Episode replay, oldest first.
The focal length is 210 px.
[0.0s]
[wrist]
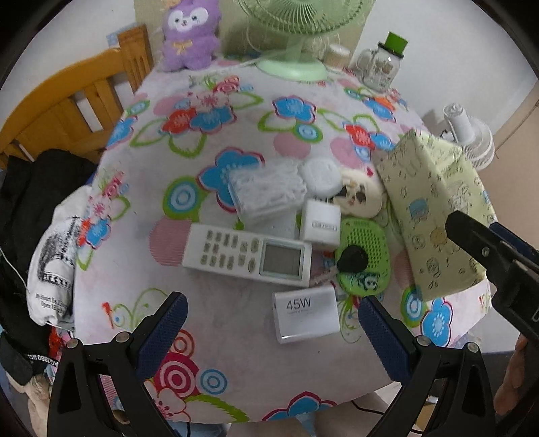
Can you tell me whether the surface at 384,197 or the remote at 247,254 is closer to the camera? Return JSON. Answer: {"answer": "remote at 247,254"}
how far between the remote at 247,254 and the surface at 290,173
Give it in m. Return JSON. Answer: {"answer_m": 0.106}
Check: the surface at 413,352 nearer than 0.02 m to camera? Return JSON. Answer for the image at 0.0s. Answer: {"answer": false}
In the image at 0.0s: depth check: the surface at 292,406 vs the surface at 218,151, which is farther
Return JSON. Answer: {"answer": "surface at 218,151"}
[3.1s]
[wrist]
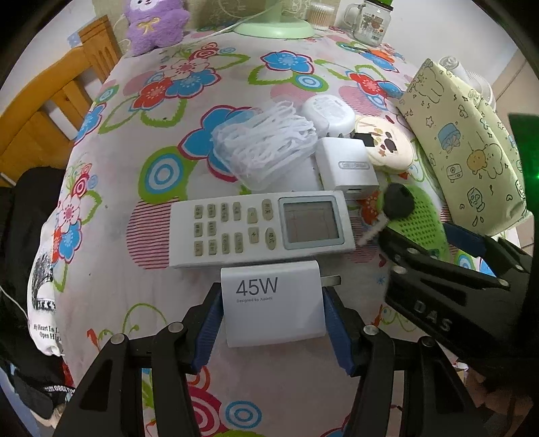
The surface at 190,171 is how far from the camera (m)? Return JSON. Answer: {"answer_m": 0.156}
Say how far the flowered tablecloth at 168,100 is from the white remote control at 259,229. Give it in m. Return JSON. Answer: {"answer_m": 0.201}
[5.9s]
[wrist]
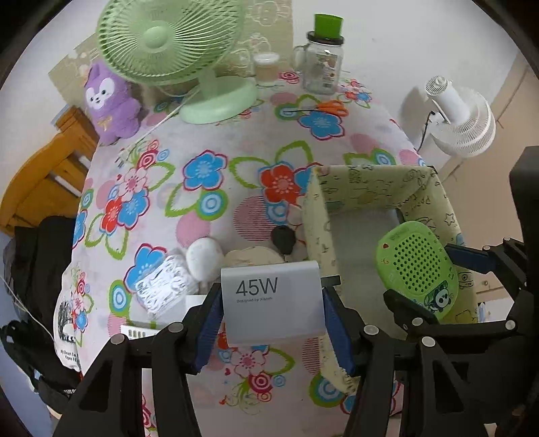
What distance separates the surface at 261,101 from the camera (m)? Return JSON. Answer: {"answer_m": 0.358}
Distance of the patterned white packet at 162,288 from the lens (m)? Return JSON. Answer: {"answer_m": 0.225}
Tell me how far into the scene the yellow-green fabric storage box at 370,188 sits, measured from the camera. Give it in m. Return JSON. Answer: {"answer_m": 0.197}
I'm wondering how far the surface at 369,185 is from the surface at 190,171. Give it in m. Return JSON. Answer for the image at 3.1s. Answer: {"answer_m": 0.141}
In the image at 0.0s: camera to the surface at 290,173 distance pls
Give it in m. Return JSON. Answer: {"answer_m": 0.229}
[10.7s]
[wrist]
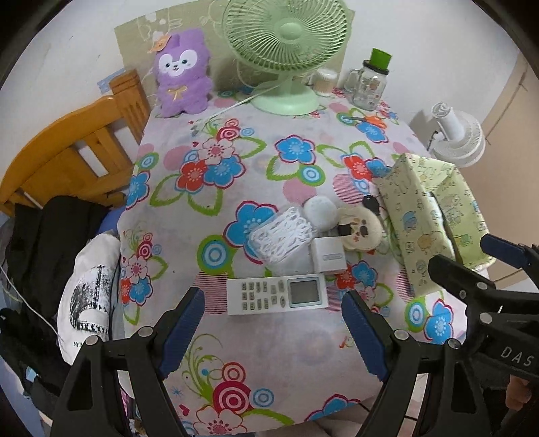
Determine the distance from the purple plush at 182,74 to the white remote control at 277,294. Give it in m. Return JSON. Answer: {"answer_m": 0.465}
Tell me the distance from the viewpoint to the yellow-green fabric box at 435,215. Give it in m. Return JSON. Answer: {"answer_m": 0.202}
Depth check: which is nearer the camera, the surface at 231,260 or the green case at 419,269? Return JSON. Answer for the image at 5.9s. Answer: {"answer": "green case at 419,269"}
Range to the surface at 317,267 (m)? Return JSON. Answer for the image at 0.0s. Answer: {"answer_m": 0.214}
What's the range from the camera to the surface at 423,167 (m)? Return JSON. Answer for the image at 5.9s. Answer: {"answer_m": 0.176}
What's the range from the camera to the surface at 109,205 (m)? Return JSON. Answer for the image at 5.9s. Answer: {"answer_m": 0.297}
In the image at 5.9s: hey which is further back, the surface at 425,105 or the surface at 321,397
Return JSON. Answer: {"answer": "surface at 425,105"}
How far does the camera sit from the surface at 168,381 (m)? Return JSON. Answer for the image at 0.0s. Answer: {"answer_m": 0.149}
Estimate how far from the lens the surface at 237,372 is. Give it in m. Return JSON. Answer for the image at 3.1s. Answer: {"answer_m": 0.117}
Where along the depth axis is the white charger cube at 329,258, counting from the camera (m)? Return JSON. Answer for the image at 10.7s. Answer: {"answer_m": 0.254}
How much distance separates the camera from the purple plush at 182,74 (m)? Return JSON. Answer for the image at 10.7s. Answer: {"answer_m": 0.312}
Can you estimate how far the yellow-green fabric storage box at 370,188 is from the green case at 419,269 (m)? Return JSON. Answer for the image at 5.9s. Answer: {"answer_m": 0.100}
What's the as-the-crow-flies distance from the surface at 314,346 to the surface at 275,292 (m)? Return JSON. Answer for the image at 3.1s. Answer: {"answer_m": 0.056}
